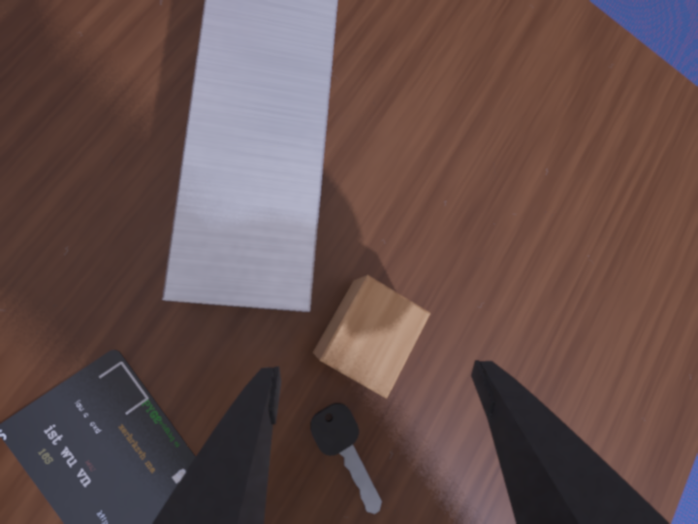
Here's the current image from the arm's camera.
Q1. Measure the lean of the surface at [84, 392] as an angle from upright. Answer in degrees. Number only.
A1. 90

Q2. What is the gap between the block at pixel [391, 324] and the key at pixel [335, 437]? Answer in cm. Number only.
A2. 1.4

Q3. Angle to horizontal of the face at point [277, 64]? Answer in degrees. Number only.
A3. 0

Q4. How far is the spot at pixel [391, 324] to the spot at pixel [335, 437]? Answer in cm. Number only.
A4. 6.3

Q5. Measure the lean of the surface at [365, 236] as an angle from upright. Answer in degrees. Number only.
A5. 90

